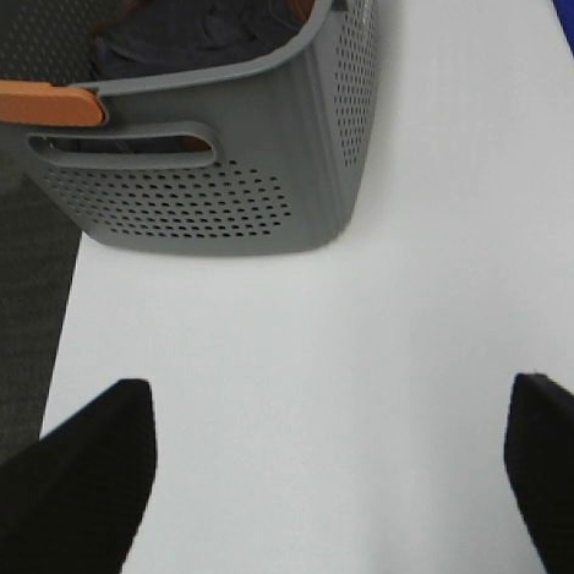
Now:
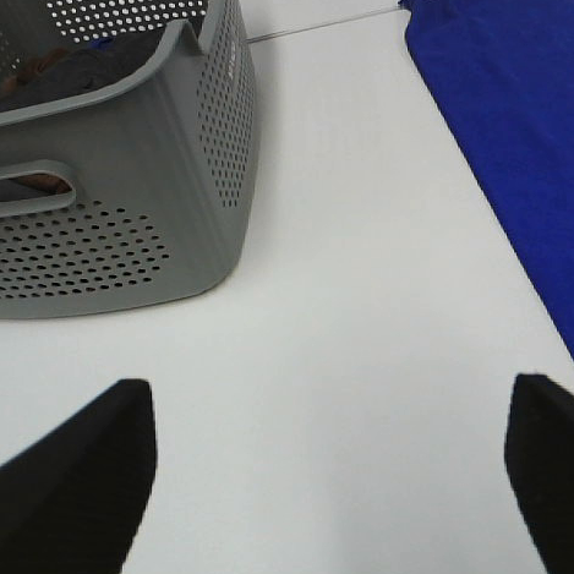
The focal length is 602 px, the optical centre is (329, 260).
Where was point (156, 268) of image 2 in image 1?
[276, 223]
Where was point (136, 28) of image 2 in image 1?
out of view
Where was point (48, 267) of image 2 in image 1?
[177, 213]
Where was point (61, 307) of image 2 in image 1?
[184, 248]
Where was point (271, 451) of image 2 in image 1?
[376, 415]
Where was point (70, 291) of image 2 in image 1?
[194, 235]
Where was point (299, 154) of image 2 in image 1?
[419, 105]
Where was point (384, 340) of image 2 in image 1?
[497, 320]
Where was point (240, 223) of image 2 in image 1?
[357, 179]
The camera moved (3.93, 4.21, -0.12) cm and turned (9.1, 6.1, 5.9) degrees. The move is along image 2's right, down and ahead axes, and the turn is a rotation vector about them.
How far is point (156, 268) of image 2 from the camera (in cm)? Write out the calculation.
In image 1: (276, 223)
Lens distortion: small
Corrected for the turn = (276, 223) rotated by (-9.1, -6.1, -5.9) degrees = (212, 328)
Shift in y = 328 - 268 = 60 px
Pixels from centre = 328 - 260 = 68 px
Depth = (focal length × move down - pixels from centre × move ahead) / shift = (602 × 4.21 - 68 × (-0.12)) / 60 = (2534.42 - (-8.16)) / 60 = 2542.58 / 60 = 42.4 cm
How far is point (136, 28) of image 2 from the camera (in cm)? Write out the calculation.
In image 1: out of view, so can't triangulate
Estimated depth ≈ 64.5 cm
